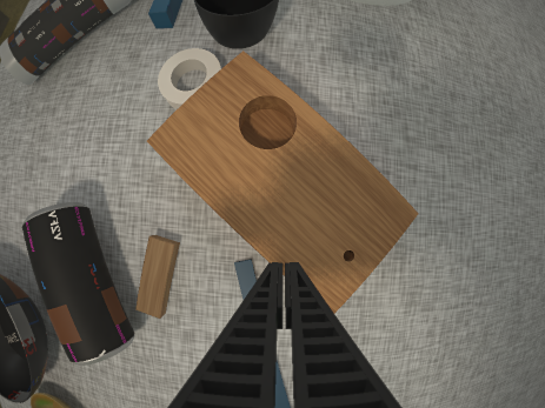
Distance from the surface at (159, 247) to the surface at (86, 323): 0.085 m
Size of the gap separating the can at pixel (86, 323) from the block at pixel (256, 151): 0.078 m
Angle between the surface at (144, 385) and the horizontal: 0 degrees
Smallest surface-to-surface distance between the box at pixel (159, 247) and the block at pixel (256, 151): 0.044 m
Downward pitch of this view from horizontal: 86 degrees
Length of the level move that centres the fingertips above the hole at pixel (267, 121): 0.095 m
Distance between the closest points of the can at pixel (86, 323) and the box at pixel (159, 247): 0.010 m
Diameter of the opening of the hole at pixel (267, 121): 0.040 m
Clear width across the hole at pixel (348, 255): 0.008 m
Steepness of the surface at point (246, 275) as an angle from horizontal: 1 degree
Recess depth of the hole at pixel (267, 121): 0.025 m
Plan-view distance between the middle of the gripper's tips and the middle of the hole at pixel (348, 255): 0.046 m
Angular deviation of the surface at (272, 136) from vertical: 90 degrees
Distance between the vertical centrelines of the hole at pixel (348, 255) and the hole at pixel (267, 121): 0.106 m
